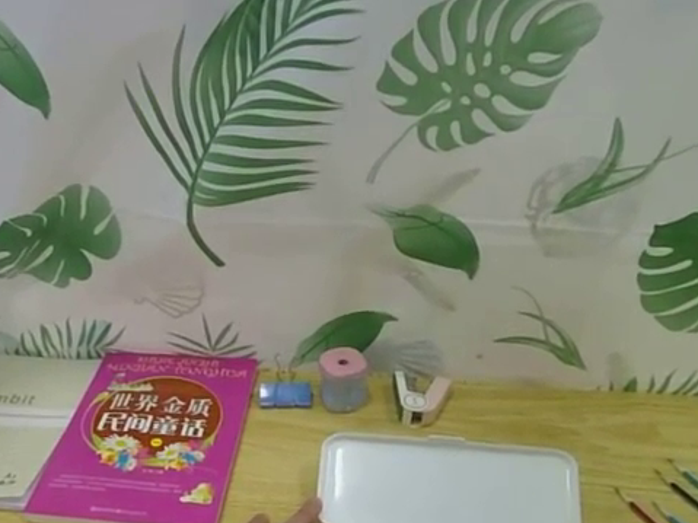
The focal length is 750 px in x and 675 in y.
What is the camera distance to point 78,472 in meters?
0.627

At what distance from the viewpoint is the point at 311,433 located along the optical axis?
70.2 cm

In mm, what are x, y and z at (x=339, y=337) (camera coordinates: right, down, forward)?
(-10, 84, 744)

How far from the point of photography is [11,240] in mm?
632

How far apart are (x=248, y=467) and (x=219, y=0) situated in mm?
421

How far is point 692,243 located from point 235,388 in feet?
1.380

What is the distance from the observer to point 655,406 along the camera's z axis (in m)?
0.743

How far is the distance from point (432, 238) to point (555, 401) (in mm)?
230

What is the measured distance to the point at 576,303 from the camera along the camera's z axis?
695 mm

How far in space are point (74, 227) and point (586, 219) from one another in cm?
43.8

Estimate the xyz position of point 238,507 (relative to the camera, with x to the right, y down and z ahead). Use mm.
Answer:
(-92, 231, 616)

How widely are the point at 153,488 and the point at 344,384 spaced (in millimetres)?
205

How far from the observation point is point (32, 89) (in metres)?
0.529

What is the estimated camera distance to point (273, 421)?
27.74 inches

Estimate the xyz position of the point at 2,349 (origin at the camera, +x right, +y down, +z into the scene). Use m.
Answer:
(-0.378, 0.107, 0.780)

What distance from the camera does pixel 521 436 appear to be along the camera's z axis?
694 mm

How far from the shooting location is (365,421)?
71.5cm
